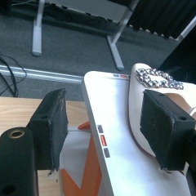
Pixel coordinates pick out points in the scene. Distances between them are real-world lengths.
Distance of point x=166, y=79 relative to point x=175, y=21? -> 256 centimeters
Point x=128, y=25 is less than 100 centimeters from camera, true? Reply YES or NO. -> NO
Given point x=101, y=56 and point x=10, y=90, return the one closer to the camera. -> Point x=10, y=90
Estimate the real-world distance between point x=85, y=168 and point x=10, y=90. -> 104 centimeters
